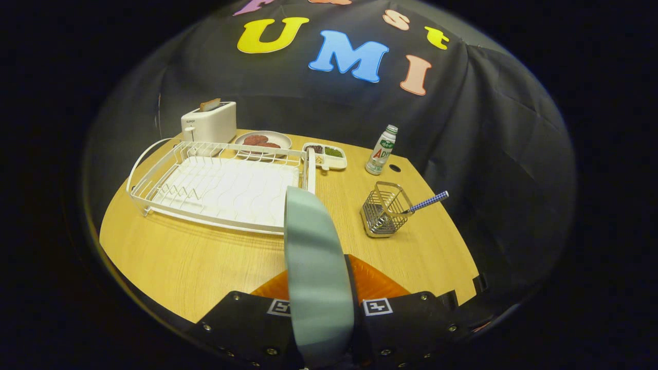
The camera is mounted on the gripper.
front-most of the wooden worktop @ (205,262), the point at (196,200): The wooden worktop @ (205,262).
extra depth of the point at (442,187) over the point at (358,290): 79 centimetres.
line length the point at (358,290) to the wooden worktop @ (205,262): 27 centimetres.
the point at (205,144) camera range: 36 centimetres.
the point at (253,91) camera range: 56 centimetres.
